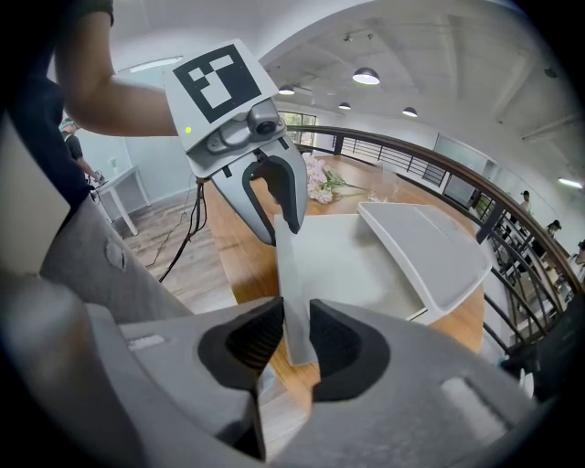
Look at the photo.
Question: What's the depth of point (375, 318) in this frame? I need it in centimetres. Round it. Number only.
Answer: 6

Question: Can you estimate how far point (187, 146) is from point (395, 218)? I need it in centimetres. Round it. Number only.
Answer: 28

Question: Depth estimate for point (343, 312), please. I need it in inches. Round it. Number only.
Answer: 3

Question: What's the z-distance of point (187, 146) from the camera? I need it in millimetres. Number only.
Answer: 81

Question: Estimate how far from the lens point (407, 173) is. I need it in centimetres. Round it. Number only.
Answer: 433

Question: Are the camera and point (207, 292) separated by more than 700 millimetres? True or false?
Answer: true

